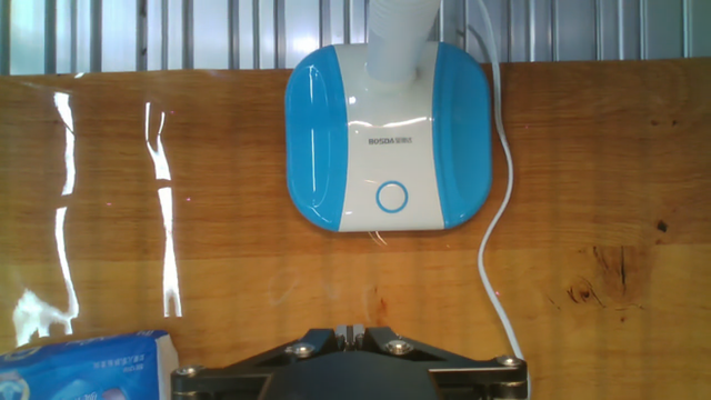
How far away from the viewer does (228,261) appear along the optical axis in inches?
16.39

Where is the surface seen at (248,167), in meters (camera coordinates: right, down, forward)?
(-0.092, -0.024, 0.419)

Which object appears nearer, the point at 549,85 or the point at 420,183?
the point at 420,183

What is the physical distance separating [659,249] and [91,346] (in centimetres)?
46.1

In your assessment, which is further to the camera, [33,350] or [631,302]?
[631,302]

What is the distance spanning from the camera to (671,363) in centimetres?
42.1

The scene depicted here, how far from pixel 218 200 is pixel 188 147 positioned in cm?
5.1

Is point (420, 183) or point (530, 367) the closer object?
point (420, 183)

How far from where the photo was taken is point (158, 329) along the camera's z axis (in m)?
0.414

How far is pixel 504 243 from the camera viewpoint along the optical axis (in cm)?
42.1

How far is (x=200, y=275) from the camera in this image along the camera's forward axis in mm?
416

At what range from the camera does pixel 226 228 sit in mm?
417

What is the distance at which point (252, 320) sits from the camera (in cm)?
41.5

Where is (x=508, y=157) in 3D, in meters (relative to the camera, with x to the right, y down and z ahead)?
(0.124, -0.032, 0.418)

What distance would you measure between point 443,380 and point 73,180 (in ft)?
1.303

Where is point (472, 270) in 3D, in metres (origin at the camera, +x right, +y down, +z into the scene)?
(0.095, 0.063, 0.420)

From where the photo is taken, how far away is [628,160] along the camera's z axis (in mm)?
425

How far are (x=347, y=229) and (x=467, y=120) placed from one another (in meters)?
0.128

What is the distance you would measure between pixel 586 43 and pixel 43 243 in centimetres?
48.5

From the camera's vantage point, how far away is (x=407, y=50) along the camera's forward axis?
0.967 feet

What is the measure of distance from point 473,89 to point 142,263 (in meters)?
0.304
